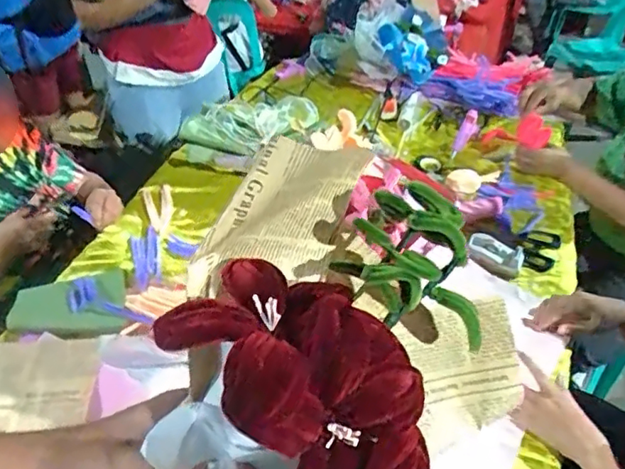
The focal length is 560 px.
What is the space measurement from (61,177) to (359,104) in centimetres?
80.5

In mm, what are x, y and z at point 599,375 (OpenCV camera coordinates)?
(753, 370, 1478)

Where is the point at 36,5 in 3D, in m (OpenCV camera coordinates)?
(-0.972, -0.807, 1.986)

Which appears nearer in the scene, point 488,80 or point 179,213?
point 179,213

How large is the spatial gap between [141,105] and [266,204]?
1.41 metres

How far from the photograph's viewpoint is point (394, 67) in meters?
1.53

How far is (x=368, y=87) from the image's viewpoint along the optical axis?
5.068 ft

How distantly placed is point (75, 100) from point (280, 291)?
2315mm

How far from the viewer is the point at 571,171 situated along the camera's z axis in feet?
4.15

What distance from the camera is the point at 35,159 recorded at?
1.33 meters

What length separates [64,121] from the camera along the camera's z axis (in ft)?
7.59

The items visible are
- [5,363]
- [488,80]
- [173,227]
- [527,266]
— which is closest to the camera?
[5,363]

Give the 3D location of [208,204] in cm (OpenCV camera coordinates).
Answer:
(-23.6, -6.8, 128.0)

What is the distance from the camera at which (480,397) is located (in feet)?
1.40

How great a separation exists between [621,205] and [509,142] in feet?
0.94

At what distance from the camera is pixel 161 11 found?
4.967 ft

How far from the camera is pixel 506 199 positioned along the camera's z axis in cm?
120.2

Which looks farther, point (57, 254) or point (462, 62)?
point (462, 62)

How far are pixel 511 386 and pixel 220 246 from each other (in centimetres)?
24.0

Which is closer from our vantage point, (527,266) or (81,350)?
(81,350)

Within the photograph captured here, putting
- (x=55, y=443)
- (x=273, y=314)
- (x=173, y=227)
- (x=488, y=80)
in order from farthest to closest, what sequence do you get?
(x=488, y=80)
(x=173, y=227)
(x=55, y=443)
(x=273, y=314)

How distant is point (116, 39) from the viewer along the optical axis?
1.59 m

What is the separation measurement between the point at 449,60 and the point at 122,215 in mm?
918
